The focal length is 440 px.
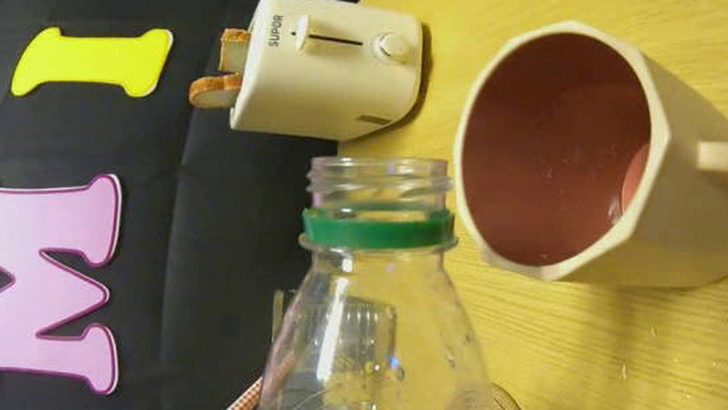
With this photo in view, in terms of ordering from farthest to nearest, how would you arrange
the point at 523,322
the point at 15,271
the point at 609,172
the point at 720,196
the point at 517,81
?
the point at 15,271 > the point at 523,322 > the point at 609,172 > the point at 517,81 > the point at 720,196

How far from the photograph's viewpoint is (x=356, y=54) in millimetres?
353

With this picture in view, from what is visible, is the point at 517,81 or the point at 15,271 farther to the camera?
the point at 15,271

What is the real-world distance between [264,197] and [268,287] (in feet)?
0.508

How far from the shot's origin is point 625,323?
0.166 metres

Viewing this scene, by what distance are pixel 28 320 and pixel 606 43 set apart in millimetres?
729

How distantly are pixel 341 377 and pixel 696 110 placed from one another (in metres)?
0.104

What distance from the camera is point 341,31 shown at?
34.7 centimetres

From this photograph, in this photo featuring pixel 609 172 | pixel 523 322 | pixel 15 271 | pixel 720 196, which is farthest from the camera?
pixel 15 271

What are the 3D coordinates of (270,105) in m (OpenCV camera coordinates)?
(-0.081, -0.104, 0.374)

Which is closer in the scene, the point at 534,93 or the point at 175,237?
the point at 534,93

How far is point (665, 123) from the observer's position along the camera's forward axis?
68mm

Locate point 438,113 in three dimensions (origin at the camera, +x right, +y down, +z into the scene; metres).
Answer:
(0.066, -0.099, 0.392)

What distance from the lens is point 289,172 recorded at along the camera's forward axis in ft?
2.218

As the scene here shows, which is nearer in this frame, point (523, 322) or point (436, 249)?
point (436, 249)

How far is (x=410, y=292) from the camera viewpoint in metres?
0.086

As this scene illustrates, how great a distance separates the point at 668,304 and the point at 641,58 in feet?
0.428

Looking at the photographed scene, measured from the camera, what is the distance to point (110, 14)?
666 millimetres

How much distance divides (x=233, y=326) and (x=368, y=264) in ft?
1.890

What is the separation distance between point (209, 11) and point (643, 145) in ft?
2.654

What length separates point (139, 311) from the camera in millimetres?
558

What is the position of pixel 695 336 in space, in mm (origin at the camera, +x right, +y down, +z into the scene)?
(132, 51, 129)

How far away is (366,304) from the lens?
3.33 inches
